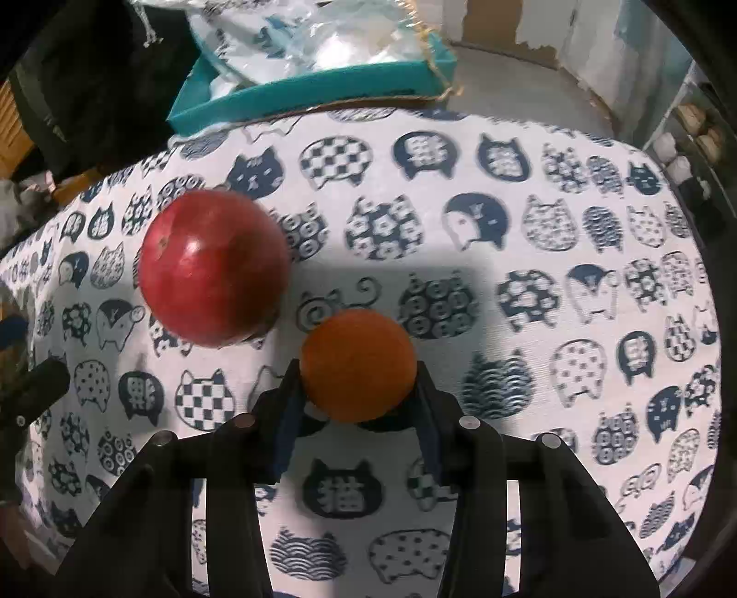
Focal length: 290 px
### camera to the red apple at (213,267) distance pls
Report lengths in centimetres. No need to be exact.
9 centimetres

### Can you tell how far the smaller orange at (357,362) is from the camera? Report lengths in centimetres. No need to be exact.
9 centimetres

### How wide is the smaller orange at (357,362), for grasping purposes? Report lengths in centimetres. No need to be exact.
4 centimetres

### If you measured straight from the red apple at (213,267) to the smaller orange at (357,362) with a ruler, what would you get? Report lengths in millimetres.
59 millimetres

